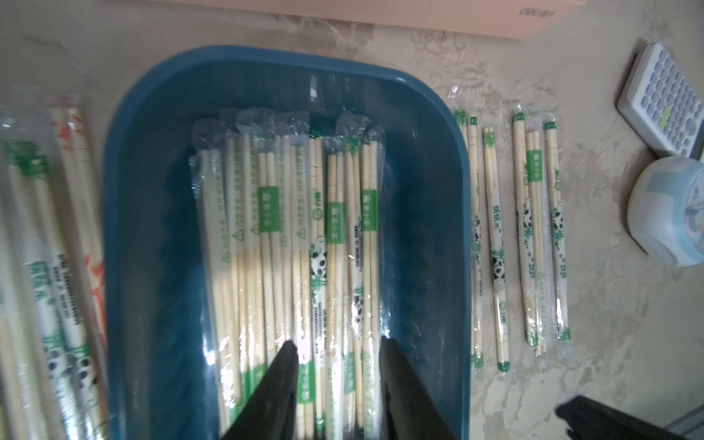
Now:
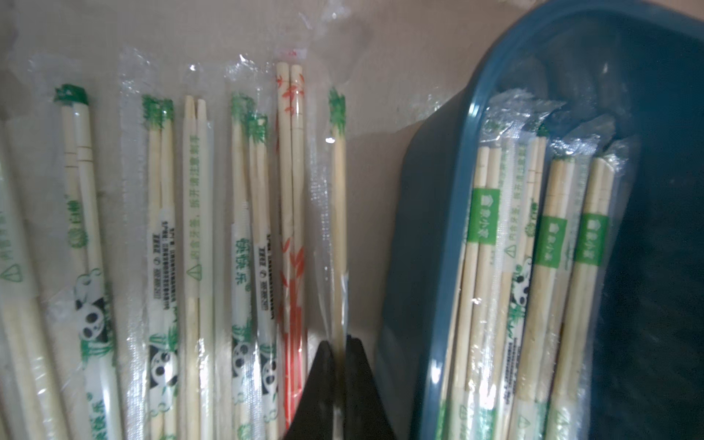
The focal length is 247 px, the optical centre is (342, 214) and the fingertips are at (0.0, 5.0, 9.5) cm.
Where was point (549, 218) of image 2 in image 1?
[331, 203]
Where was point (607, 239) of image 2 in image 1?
[377, 208]
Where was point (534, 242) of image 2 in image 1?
[324, 223]
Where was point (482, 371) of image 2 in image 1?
[285, 333]
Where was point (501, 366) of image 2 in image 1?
[311, 327]
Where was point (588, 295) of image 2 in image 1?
[373, 256]
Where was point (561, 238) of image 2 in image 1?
[344, 217]
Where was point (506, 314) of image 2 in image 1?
[309, 285]
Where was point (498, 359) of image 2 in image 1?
[307, 322]
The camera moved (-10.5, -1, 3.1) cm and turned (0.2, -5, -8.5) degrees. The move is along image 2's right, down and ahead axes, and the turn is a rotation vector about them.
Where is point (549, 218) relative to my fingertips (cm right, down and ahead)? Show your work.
Match in image 1: (331, 203)
Lens distortion: small
Corrected for the turn = (331, 203) rotated by (-0.2, 5, 8.5) degrees = (354, 204)
Parallax in x = 354 - 549 = -195 px
Pixels from centre = 354 - 342 = 12 px
Depth = (focal length × move right - pixels from centre × move ahead) / parallax = (247 × (-10.5) - 12 × 3.1) / (-195) = (-2593.5 - 37.2) / (-195) = -2630.7 / (-195) = 13.5 cm
Right of the camera = (x - centre x) × depth / focal length = (549 - 342) × 13.5 / 247 = 11.3 cm
Down from the camera = (y - centre y) × depth / focal length = (218 - 214) × 13.5 / 247 = 0.2 cm
Offset = (right, down, depth) - fingertips = (11.3, 0.2, 13.5) - (0.0, 5.0, 9.5) = (11.3, -4.8, 4.0) cm
If I closed now, would that point be between the fingertips? no
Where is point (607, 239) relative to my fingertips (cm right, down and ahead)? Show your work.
Match in image 1: (377, 208)
Lens distortion: small
Corrected for the turn = (377, 208) rotated by (-0.2, 5, 8.5) degrees = (400, 216)
Parallax in x = 400 - 607 = -207 px
Pixels from centre = 400 - 342 = 58 px
Depth = (focal length × move right - pixels from centre × move ahead) / parallax = (247 × (-10.5) - 58 × 3.1) / (-207) = (-2593.5 - 179.8) / (-207) = -2773.3 / (-207) = 13.4 cm
Right of the camera = (x - centre x) × depth / focal length = (607 - 342) × 13.4 / 247 = 14.4 cm
Down from the camera = (y - centre y) × depth / focal length = (239 - 214) × 13.4 / 247 = 1.4 cm
Offset = (right, down, depth) - fingertips = (14.4, 1.4, 13.4) - (0.0, 5.0, 9.5) = (14.4, -3.6, 3.9) cm
If I closed now, would that point be between the fingertips? no
